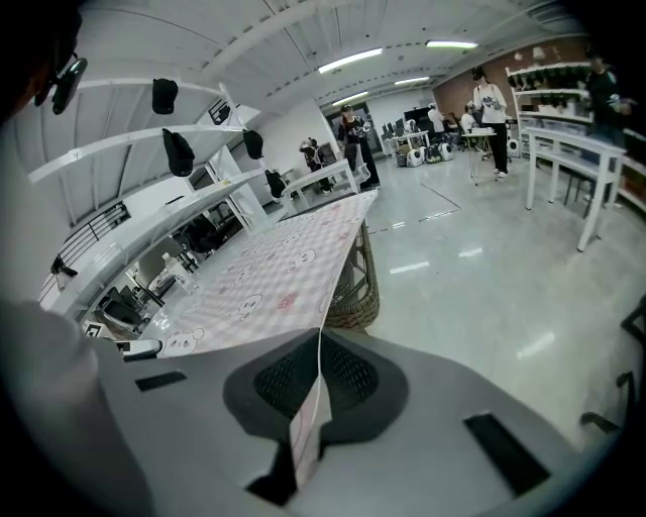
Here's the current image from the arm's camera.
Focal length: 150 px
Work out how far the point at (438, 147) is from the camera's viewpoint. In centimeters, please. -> 213.9 cm
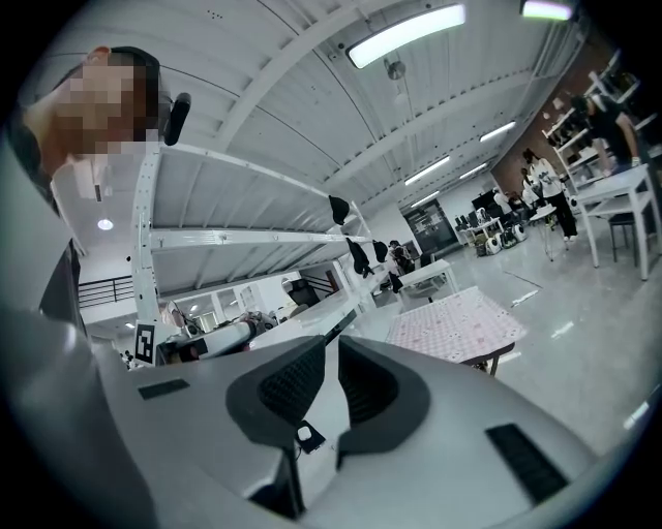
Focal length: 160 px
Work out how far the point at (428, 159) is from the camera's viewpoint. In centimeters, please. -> 290.2 cm
